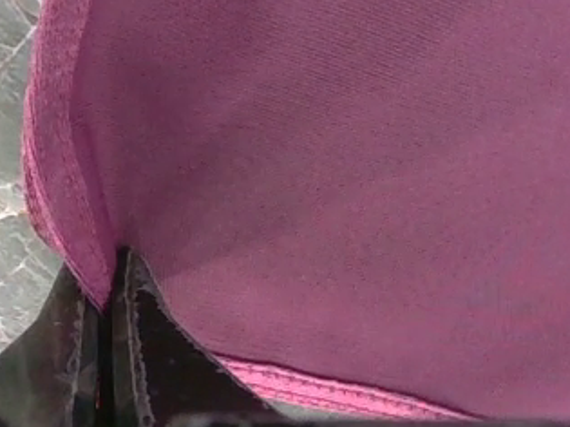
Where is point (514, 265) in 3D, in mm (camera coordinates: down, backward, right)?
(10, -166, 43)

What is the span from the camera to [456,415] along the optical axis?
200 mm

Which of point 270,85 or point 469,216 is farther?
point 469,216

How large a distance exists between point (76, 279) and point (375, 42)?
6.0 cm

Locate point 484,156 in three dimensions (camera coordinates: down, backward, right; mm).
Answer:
(-10, -145, 33)

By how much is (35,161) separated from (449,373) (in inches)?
4.34

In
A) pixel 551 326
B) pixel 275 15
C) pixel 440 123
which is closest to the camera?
pixel 275 15

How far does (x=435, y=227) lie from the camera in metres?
0.155

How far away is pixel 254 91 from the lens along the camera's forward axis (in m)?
0.126

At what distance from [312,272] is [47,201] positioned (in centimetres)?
5.6

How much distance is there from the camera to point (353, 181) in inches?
5.68

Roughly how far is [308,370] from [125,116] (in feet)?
0.264

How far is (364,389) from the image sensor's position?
187 mm

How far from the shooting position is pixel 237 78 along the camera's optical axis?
12.4 centimetres

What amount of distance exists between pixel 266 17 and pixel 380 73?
0.022 metres

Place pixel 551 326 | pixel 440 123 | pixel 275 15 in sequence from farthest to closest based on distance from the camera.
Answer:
pixel 551 326 → pixel 440 123 → pixel 275 15

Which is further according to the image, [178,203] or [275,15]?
[178,203]

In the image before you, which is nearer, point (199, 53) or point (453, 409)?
point (199, 53)

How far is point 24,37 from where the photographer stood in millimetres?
110

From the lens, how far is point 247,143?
134 mm

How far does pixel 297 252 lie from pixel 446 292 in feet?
0.111

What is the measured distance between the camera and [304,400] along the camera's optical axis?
0.185 m

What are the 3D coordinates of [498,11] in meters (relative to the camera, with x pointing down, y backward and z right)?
(-0.030, -0.126, 0.031)
